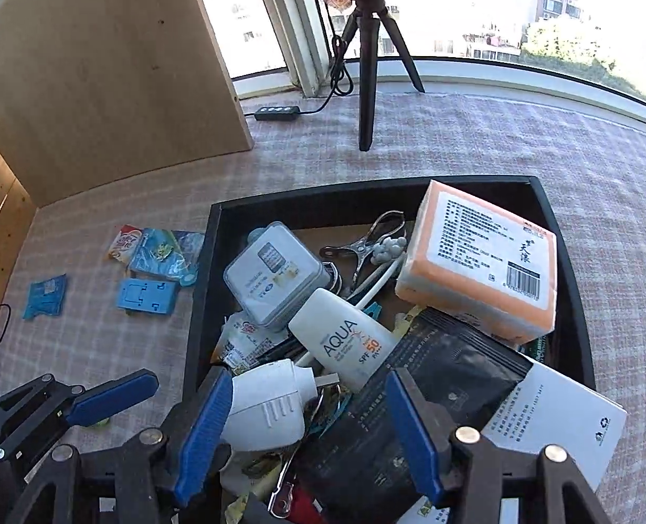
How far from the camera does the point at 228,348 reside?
236 mm

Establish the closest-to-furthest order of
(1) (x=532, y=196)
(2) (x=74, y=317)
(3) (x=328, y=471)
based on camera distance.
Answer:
(3) (x=328, y=471), (1) (x=532, y=196), (2) (x=74, y=317)

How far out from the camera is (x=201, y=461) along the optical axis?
0.071 meters

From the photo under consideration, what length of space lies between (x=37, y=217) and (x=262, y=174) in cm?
54.0

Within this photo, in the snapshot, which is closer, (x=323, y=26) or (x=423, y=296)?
(x=423, y=296)

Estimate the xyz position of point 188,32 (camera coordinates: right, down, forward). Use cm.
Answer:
(-13.8, -25.1, 25.8)

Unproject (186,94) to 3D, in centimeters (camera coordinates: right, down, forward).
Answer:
(-16.1, -20.8, 32.9)

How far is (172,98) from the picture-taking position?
33.2cm

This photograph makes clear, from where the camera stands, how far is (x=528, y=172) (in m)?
0.277

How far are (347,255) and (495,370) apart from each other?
164mm

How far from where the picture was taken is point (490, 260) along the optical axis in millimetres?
177

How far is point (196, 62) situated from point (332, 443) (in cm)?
38.5

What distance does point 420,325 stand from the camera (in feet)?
0.575

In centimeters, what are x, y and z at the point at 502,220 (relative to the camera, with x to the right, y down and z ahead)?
(11.9, -2.9, 18.9)

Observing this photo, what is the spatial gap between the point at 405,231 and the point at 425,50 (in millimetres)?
356

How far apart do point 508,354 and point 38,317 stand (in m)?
0.575

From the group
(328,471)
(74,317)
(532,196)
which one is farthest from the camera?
(74,317)

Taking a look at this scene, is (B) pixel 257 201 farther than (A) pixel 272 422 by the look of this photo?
Yes

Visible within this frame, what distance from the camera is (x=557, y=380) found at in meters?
0.124

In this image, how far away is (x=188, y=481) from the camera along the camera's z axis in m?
0.060

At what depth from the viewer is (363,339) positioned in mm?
188

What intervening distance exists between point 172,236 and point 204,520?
0.286m

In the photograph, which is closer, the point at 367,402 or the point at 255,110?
the point at 367,402
